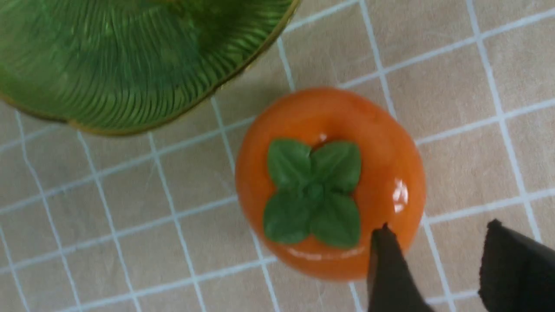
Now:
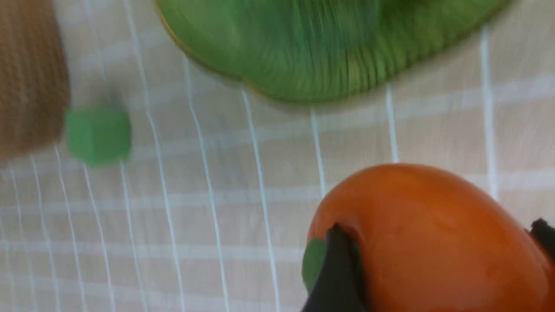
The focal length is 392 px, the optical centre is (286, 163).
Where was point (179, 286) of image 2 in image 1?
out of view
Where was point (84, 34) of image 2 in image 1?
out of view
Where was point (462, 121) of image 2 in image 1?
hidden
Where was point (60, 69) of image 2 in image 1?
out of view
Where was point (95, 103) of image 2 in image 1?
out of view
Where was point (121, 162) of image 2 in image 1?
out of view
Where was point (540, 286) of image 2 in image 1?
on the gripper
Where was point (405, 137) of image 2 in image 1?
hidden
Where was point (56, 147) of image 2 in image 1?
out of view
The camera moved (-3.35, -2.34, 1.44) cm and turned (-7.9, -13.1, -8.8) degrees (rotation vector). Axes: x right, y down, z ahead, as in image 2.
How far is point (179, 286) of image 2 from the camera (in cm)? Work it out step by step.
Same point in image 1: out of view, so can't triangulate
Depth by eye ≈ 34.1 cm
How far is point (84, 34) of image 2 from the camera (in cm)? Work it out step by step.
Same point in image 1: out of view, so can't triangulate
Depth by eye ≈ 34.1 cm
